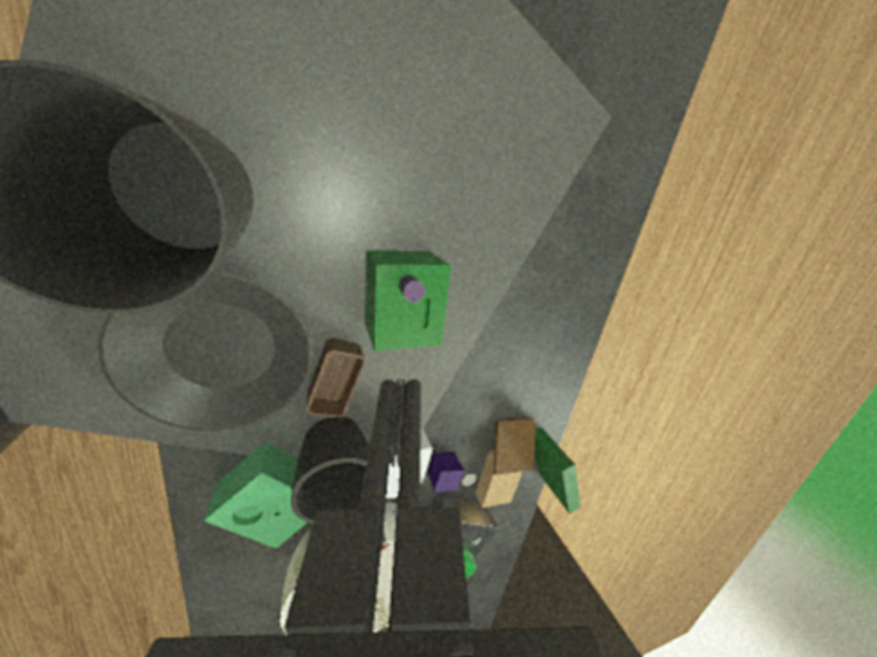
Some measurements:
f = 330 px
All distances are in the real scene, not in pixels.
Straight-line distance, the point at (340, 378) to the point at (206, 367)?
0.120 m
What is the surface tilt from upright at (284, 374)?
59°
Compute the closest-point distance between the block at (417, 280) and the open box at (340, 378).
0.022 m
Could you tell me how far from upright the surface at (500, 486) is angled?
89°
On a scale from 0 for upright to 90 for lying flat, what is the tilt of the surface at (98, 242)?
2°
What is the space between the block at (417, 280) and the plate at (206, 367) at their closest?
0.052 m
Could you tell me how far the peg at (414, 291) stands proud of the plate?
0.018 m
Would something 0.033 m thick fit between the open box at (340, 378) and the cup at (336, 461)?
no
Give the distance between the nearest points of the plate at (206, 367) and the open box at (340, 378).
0.008 m
